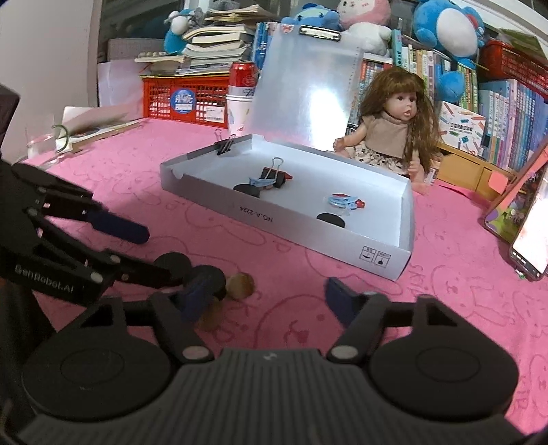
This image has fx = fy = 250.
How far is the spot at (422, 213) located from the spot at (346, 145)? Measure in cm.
21.7
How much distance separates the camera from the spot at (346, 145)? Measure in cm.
49.2
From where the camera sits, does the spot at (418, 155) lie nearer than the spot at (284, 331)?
no
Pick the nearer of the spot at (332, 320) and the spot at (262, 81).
spot at (332, 320)
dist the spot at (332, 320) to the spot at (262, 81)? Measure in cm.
53.2
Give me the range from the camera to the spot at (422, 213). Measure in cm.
34.7
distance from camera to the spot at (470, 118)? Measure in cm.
40.6
